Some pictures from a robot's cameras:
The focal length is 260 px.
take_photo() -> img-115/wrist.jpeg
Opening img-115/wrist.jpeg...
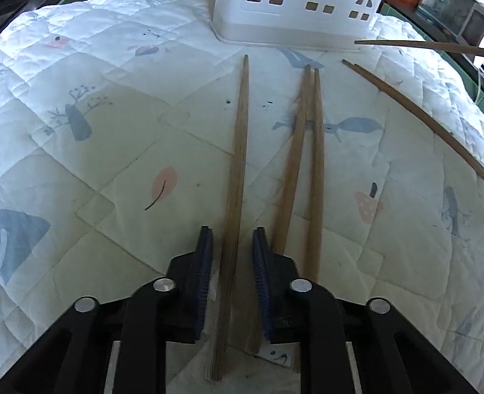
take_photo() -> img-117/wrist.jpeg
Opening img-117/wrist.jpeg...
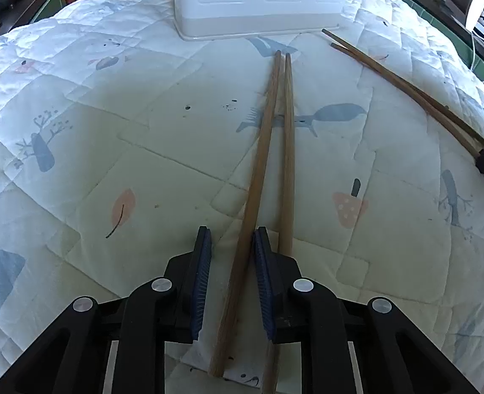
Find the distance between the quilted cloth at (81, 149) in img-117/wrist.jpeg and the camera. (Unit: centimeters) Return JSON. {"estimate_cm": 14.5}
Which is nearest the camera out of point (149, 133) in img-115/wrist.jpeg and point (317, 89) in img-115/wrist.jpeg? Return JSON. {"estimate": "point (149, 133) in img-115/wrist.jpeg"}
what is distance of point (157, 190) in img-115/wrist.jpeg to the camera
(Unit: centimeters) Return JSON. {"estimate_cm": 13.7}
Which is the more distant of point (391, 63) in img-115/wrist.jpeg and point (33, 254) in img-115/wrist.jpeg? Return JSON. {"estimate": "point (391, 63) in img-115/wrist.jpeg"}
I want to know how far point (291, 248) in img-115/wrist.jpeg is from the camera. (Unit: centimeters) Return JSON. {"estimate_cm": 13.4}
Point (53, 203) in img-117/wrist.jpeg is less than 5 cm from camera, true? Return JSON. {"estimate": false}
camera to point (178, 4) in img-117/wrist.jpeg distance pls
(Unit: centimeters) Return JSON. {"estimate_cm": 18.9}
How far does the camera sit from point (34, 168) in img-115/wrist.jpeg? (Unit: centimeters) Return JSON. {"estimate_cm": 12.6}
